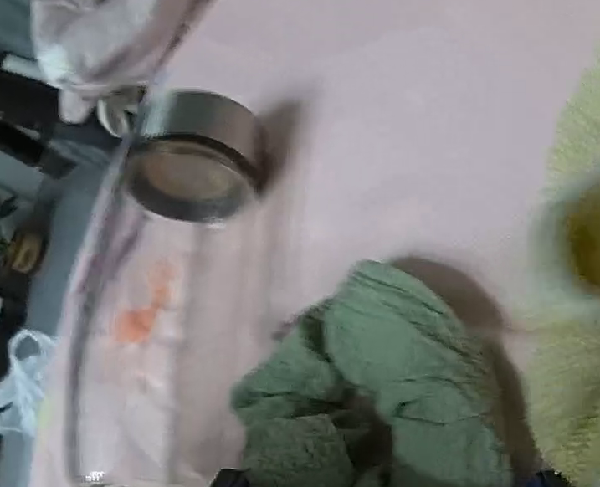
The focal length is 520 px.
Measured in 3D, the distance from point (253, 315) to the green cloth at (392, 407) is 3.7 inches.
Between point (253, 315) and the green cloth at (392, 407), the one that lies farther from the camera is point (253, 315).
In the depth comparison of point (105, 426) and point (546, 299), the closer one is point (546, 299).
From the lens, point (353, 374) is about 5.2 inches away.
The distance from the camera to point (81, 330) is 12.1 inches.
